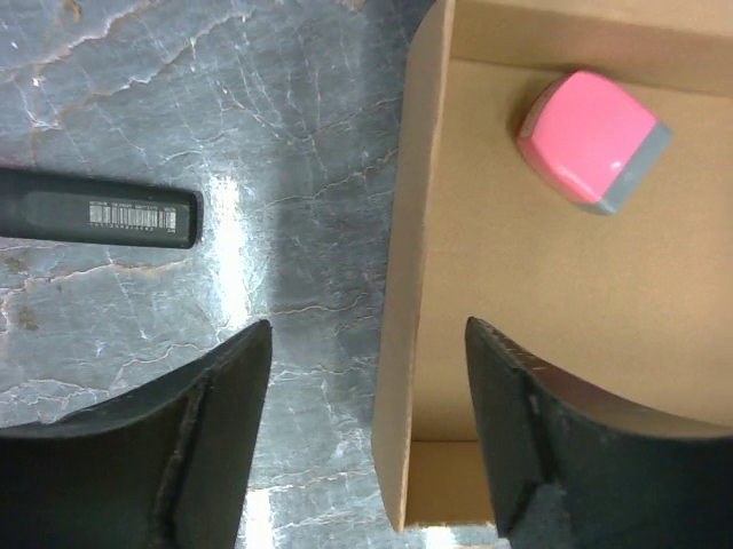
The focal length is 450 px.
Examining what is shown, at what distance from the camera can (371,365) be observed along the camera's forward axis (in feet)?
0.715

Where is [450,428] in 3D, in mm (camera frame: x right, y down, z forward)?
(40, 78, 229)

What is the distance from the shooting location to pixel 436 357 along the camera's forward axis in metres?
0.220

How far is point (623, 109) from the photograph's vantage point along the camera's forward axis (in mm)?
179

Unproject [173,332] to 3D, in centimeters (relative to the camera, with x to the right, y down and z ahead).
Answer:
(-9.1, 2.6, 20.4)

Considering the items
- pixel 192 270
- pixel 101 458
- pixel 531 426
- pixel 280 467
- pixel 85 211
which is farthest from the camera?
pixel 280 467

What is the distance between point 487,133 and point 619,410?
149 mm

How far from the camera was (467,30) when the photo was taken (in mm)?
158

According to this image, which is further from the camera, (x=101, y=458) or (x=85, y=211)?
(x=85, y=211)

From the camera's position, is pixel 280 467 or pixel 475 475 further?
pixel 280 467

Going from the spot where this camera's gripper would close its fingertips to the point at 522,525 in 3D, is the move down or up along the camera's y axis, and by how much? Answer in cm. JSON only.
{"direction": "down", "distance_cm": 3.6}

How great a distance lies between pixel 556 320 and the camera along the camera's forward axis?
0.727 feet

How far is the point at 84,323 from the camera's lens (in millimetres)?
199

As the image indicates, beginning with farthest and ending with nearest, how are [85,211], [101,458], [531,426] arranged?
[85,211]
[531,426]
[101,458]

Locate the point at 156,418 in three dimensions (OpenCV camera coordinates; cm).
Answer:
(-3.6, 2.4, 7.5)

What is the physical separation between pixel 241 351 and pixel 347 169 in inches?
4.12

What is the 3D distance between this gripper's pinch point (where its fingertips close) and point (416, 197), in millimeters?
48

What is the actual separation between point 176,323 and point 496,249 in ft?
0.494

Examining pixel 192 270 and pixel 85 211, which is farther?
pixel 192 270

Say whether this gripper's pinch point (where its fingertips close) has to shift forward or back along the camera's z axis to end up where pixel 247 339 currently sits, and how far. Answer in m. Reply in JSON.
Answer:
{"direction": "back", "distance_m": 0.022}

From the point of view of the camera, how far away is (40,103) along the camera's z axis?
0.178 meters

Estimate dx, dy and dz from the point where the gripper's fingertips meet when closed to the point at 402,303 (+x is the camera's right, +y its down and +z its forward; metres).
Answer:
(0.013, -0.008, 0.017)

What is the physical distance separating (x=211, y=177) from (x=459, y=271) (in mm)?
118

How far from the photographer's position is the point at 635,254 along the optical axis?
21.7 centimetres

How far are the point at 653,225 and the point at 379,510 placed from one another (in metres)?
0.200

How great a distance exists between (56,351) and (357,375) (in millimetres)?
137

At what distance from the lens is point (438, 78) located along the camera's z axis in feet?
0.443
